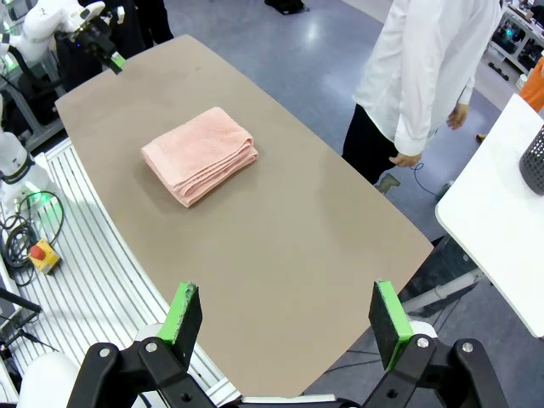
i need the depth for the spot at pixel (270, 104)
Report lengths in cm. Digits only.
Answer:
91.6
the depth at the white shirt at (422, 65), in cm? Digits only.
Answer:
61.9
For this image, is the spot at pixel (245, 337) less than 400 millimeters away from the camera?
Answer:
No.
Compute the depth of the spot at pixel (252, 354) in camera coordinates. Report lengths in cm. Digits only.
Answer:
59.0
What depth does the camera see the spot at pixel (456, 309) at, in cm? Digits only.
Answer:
157.2
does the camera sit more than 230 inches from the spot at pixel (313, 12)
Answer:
No.
